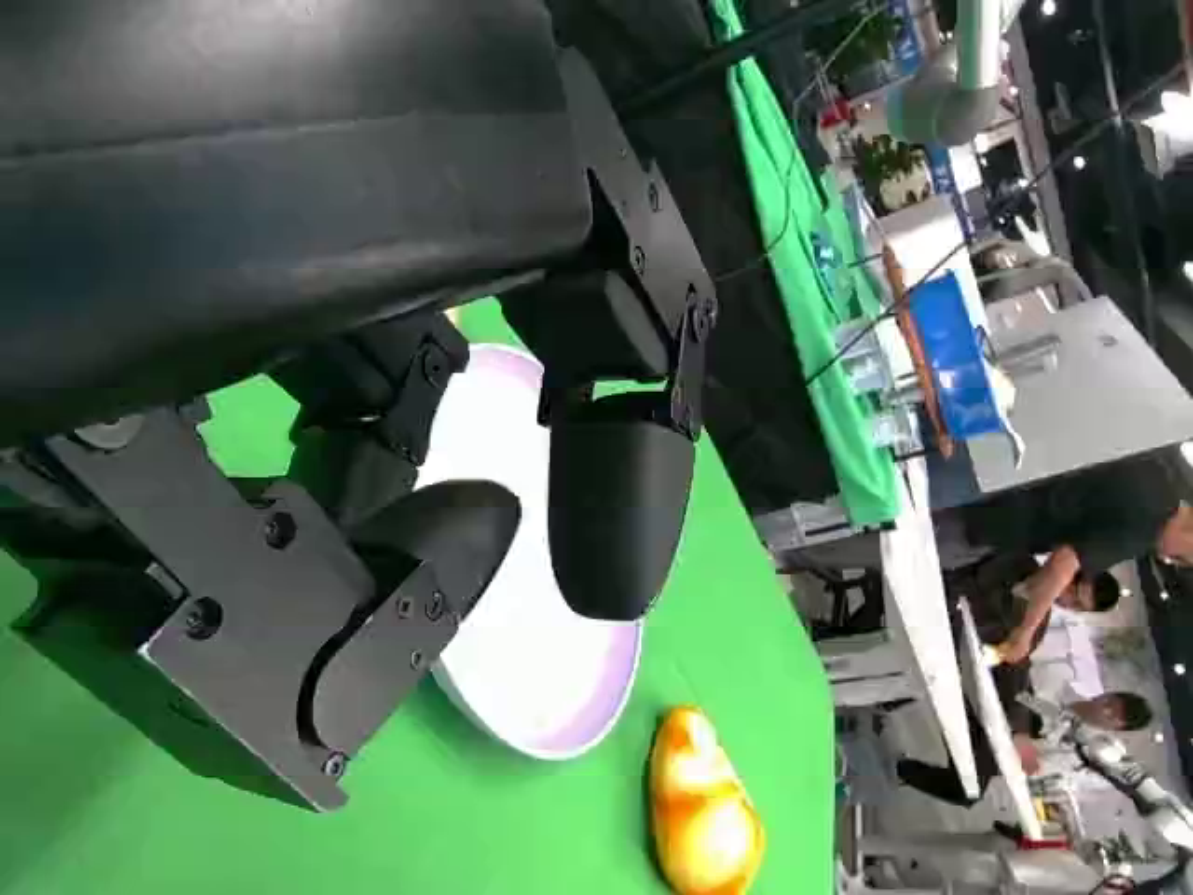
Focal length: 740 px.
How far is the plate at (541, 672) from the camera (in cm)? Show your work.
True size ~ 19.0 cm
Opposite edges: (517, 352), (545, 757)
Size in pixels = sqrt((545 - 517)**2 + (757 - 352)**2) = 406 px
Depth = focal length * true size / size in pixels = 740 * 19.0 / 406 = 34.6 cm
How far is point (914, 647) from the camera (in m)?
1.236
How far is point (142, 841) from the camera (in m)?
0.184
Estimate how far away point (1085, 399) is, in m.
1.400
